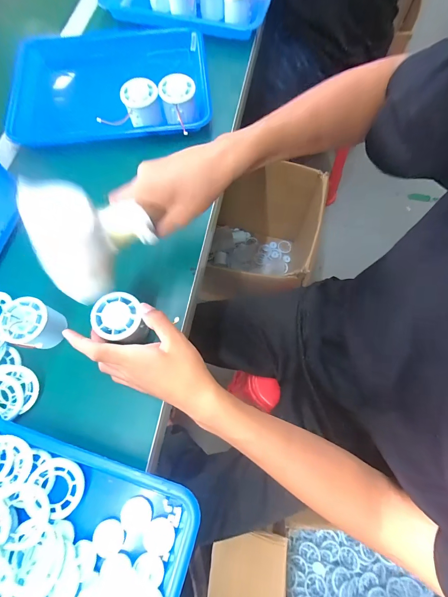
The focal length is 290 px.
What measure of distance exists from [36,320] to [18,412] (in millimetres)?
111

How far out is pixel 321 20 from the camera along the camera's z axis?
30.15 inches

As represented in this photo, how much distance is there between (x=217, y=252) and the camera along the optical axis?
116.8 centimetres

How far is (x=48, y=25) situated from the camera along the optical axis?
90.7cm

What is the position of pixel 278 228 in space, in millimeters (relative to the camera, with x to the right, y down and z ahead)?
(222, -282, 1163)

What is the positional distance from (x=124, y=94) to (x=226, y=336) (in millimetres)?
458

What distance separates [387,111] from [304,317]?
1.080 feet

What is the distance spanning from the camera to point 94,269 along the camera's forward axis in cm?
28.7

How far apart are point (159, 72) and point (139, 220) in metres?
0.48

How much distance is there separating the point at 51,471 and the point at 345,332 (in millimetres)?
422

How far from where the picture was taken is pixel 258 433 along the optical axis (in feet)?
0.99

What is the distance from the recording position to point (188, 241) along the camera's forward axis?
428mm

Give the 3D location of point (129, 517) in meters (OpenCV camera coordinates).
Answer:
(-0.102, 0.236, 0.305)

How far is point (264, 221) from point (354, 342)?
0.83 m

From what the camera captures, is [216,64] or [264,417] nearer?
[264,417]

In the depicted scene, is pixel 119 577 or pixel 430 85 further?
pixel 119 577

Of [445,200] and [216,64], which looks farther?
[216,64]

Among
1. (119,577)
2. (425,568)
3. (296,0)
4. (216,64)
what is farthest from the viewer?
(296,0)

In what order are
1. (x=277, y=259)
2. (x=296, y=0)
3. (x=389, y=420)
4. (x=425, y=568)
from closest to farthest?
(x=425, y=568), (x=389, y=420), (x=296, y=0), (x=277, y=259)

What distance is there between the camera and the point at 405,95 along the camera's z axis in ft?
0.89

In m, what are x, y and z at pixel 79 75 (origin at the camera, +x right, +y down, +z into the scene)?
(-0.290, -0.446, 0.577)

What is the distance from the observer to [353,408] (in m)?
0.42

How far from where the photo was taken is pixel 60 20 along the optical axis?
2.926ft
